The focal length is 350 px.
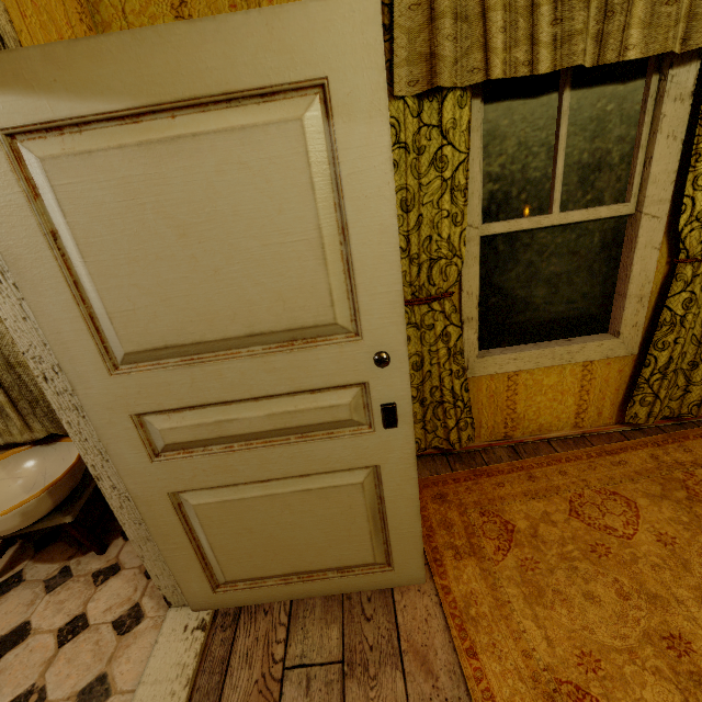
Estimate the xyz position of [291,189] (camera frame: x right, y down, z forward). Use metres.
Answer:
(-0.16, -0.43, 0.94)

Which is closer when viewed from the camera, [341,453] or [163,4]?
[341,453]

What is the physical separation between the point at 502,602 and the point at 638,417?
1508 mm

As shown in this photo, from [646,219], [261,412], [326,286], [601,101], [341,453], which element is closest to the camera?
[326,286]

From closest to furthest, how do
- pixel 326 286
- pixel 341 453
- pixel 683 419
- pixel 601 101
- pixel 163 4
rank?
1. pixel 326 286
2. pixel 341 453
3. pixel 163 4
4. pixel 601 101
5. pixel 683 419

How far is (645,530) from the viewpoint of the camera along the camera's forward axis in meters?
1.73

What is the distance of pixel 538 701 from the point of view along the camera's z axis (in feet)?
4.05

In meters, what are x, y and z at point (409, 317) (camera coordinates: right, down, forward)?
(0.32, -0.18, 1.90)

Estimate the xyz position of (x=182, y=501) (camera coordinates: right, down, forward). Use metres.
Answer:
(-0.67, 0.60, 1.40)

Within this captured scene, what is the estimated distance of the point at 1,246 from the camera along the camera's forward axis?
974mm

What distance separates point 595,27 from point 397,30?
2.59 ft

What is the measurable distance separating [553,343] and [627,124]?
1166 mm

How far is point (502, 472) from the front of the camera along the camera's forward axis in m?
2.19

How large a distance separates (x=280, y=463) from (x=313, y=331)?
542 mm

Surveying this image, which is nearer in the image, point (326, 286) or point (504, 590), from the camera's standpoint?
point (326, 286)

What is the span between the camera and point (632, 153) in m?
1.79

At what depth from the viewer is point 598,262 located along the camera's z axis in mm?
2016

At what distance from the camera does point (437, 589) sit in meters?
1.63

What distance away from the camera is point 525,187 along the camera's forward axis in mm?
1840

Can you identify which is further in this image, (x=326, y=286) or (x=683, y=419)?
(x=683, y=419)

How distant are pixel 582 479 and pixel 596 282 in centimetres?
116

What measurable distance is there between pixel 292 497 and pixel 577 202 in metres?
2.05

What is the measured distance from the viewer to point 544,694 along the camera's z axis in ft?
4.09
